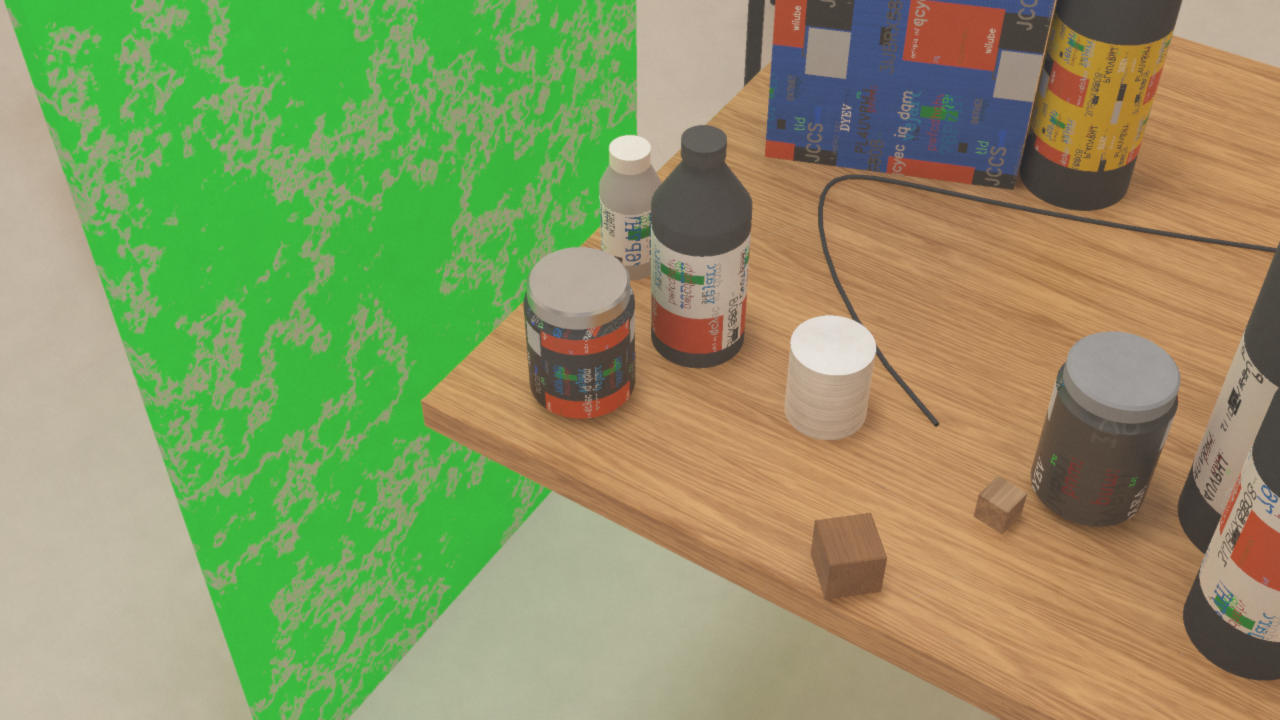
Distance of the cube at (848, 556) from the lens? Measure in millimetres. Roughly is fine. It's roughly 915 millimeters from the lens.
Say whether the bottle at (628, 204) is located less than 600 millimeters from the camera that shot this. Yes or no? no
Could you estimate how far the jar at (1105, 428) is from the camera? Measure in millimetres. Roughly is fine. 908 millimeters or so.
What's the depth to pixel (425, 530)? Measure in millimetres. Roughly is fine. It's about 1802 millimeters away.
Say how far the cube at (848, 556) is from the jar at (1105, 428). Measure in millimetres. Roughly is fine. Looks like 173 millimeters.
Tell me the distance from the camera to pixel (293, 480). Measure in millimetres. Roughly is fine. Somewhere near 1518 millimeters.
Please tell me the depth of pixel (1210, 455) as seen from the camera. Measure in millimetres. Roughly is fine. Estimated at 926 millimeters.
